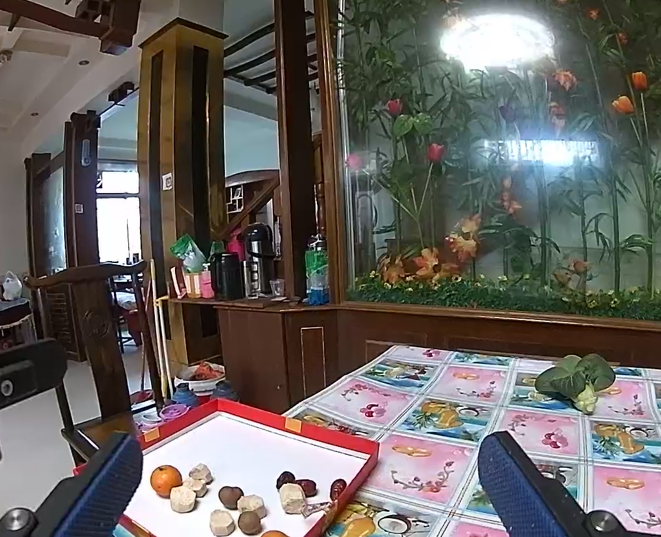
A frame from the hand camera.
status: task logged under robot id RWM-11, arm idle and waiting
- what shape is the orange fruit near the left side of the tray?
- it's round, like a ball.
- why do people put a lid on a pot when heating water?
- it keeps the heat in so the water boils faster.
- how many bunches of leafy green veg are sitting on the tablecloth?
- there's just one bunch of leafy greens on it.
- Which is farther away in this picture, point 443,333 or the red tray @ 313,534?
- Point 443,333
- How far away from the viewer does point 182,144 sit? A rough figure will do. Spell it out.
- Two hundred twenty-two centimetres
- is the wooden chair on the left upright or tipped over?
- it's upright
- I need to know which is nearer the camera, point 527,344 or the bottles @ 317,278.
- Point 527,344
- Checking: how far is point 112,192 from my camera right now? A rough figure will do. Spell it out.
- Four hundred eighty-one centimetres
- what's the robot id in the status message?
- it's RWM-11
